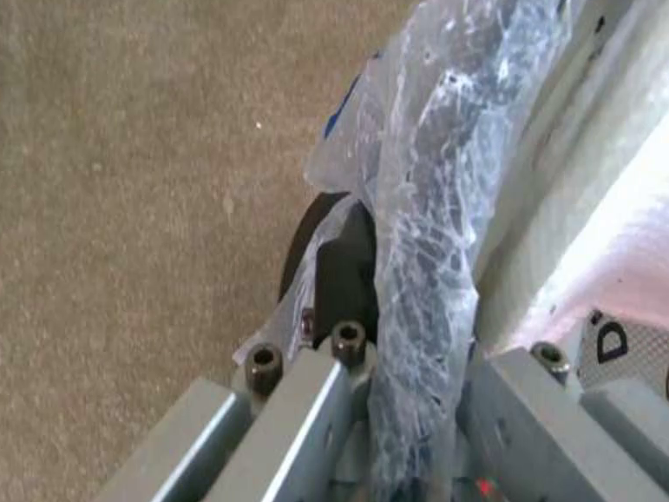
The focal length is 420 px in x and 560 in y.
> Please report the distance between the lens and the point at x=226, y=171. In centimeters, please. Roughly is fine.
Approx. 42 centimeters
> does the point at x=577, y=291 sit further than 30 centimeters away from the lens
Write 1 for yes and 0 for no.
0
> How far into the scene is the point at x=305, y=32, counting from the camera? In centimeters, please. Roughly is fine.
Approx. 50 centimeters
